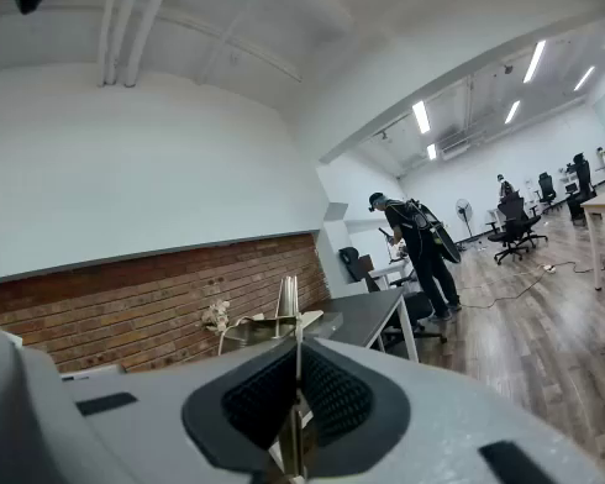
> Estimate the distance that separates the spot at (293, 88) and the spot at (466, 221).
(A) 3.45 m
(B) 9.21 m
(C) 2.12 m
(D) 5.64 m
(D)
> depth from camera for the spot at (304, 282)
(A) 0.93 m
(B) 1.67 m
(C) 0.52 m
(B)
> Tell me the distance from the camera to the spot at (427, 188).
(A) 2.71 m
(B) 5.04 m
(B)
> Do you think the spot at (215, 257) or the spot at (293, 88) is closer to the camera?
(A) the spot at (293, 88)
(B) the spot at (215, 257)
(B)
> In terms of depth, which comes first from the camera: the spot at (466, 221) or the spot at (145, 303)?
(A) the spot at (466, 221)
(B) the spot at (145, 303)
(B)
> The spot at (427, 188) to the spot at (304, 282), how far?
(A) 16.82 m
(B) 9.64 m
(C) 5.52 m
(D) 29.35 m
(C)
